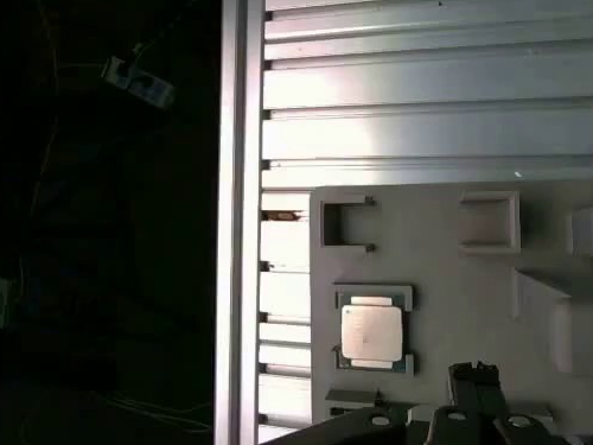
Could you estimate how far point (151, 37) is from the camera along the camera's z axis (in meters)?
1.30

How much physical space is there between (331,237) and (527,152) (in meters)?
0.15

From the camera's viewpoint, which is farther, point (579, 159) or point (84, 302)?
point (84, 302)

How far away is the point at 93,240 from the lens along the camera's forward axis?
4.380ft

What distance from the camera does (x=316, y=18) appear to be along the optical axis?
36.3 cm

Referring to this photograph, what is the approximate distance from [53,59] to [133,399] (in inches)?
39.67

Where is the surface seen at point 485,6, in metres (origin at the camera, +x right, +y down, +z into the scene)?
(0.136, -0.155, 0.329)

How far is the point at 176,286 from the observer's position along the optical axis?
4.156 feet

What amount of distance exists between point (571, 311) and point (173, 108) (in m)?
1.23

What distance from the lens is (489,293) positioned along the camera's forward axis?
322mm

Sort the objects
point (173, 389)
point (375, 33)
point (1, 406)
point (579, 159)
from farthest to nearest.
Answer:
point (1, 406) > point (173, 389) > point (375, 33) > point (579, 159)

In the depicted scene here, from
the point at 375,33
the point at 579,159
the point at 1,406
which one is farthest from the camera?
the point at 1,406

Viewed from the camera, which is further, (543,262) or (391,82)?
(391,82)

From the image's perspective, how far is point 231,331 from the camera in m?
0.38

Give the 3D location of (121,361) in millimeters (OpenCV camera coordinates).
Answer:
(-485, 384, 1315)

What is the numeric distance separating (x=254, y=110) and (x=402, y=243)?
0.15m

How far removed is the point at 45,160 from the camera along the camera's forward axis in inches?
54.56

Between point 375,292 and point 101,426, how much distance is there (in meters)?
1.29

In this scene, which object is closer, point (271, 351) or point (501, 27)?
point (501, 27)

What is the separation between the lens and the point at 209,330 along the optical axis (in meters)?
1.24

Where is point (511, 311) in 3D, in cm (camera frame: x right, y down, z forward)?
(14.7, 6.1, 31.8)

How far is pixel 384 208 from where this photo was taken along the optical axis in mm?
342

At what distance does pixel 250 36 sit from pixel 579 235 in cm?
28.0
